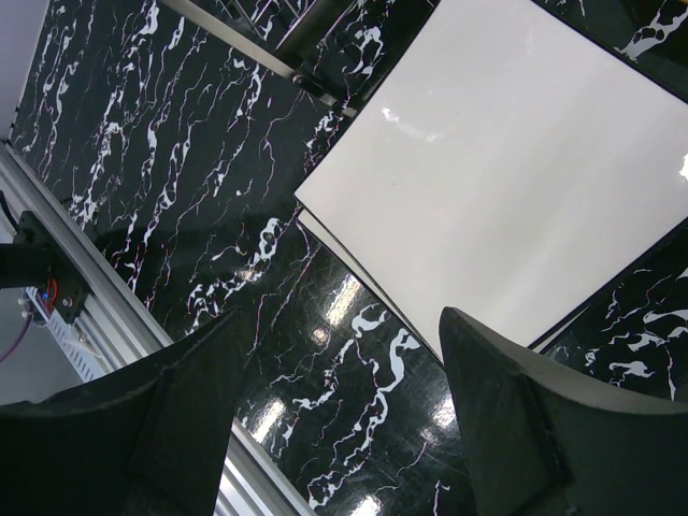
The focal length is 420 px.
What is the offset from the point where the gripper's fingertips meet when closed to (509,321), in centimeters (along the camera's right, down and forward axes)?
(11.2, 2.2, 14.0)

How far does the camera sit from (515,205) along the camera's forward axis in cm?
28.6

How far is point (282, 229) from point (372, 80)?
0.519 feet

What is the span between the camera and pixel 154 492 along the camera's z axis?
0.077 metres

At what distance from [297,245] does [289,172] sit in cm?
7.0

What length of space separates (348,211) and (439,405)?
172 mm

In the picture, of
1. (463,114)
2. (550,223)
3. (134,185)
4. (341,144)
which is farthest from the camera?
(134,185)

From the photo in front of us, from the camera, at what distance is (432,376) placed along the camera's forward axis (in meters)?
0.338

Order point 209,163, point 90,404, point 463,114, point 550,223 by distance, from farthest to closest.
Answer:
1. point 209,163
2. point 463,114
3. point 550,223
4. point 90,404

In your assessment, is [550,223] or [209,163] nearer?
[550,223]

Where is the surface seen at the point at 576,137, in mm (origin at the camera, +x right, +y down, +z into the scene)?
(145, -80, 265)

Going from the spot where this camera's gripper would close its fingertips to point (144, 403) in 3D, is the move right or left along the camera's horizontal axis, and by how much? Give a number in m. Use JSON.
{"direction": "left", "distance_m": 0.034}

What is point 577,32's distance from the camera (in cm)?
25.7

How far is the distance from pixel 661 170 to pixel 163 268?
47.8 cm

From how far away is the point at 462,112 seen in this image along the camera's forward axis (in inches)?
11.82

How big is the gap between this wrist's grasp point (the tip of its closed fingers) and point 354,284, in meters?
0.222

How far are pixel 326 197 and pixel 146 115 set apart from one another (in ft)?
0.992

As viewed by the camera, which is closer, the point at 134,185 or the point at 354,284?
the point at 354,284

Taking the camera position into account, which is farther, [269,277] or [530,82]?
[269,277]

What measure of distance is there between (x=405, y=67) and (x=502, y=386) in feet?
0.927

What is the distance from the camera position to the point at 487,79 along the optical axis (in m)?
0.290

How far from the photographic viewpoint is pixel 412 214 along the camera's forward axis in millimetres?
320

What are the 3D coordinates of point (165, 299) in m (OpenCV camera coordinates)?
(-0.217, 0.044, 0.497)

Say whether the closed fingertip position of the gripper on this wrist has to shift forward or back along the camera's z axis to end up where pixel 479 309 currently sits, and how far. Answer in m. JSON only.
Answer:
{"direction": "forward", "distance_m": 0.149}

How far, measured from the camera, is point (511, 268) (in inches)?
11.35

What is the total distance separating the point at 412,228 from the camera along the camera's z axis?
12.60 inches

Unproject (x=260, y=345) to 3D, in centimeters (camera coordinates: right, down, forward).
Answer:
(-8.8, 8.4, 42.6)
